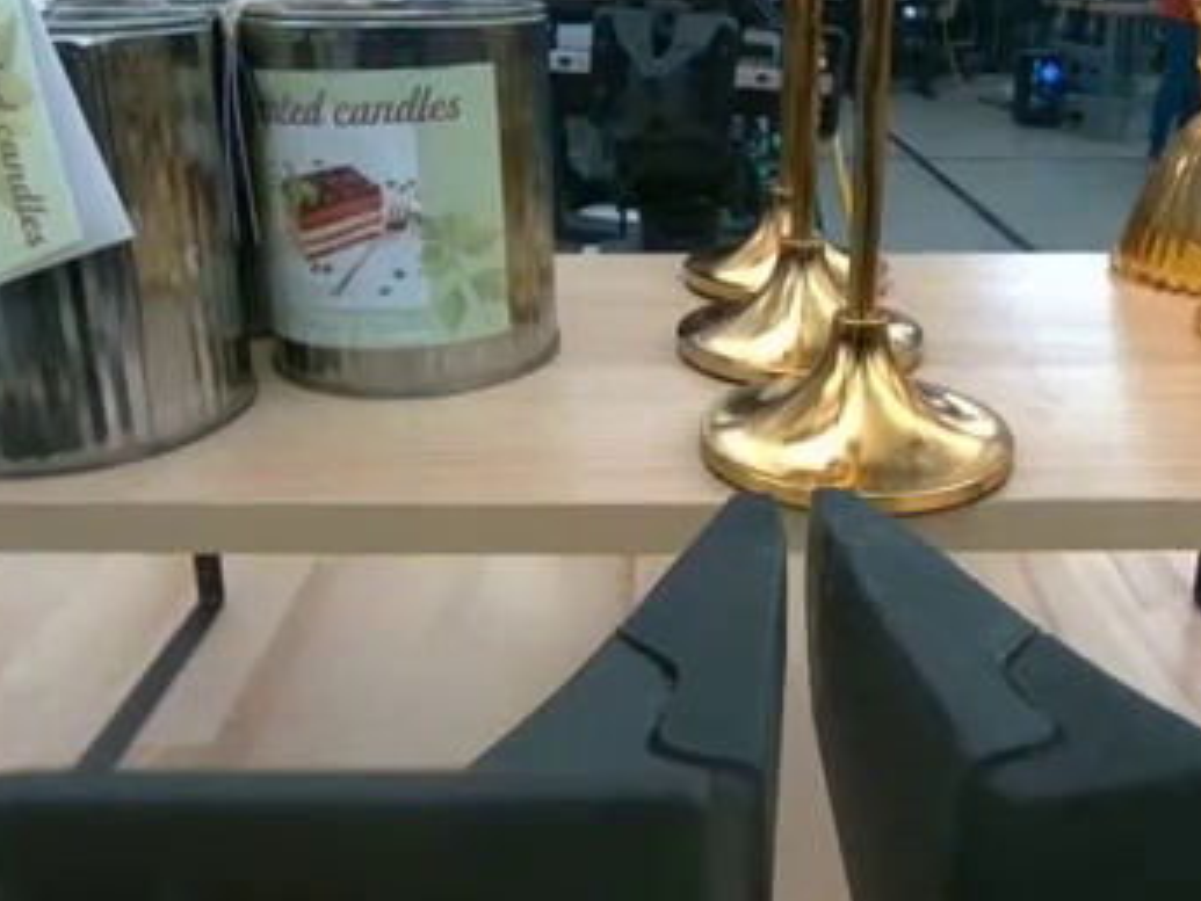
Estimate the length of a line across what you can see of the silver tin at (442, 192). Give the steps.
Actual span ~ 7.1 cm
Endpoints: (258, 200), (550, 188)
Span in the image = sqrt((550 - 258)**2 + (200 - 188)**2) = 292 px
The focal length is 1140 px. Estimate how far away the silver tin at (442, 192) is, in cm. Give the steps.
Depth = focal length * actual span / span in the image = 1140 * 7.1 / 292 = 27.7 cm
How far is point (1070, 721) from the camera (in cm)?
6.3
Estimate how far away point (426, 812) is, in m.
0.035
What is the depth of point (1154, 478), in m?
0.235
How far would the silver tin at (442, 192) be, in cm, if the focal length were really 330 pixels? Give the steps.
Depth = focal length * actual span / span in the image = 330 * 7.1 / 292 = 8.0 cm
